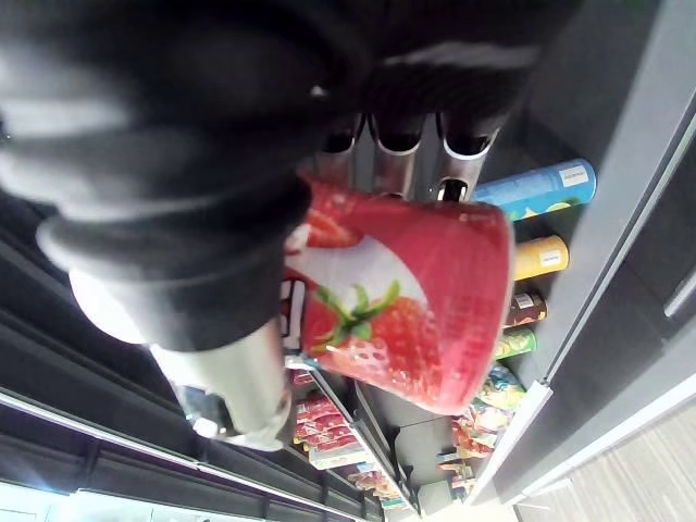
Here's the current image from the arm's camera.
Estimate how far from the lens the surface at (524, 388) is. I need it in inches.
Somewhere near 31.2 inches.
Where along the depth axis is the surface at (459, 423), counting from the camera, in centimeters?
Looks like 112.2 centimeters.
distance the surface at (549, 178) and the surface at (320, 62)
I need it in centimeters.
About 48.5 centimeters apart.
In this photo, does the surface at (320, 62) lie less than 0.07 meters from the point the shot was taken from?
Yes.
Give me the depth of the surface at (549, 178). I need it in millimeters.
Roughly 436 millimeters.
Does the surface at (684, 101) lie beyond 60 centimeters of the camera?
No.
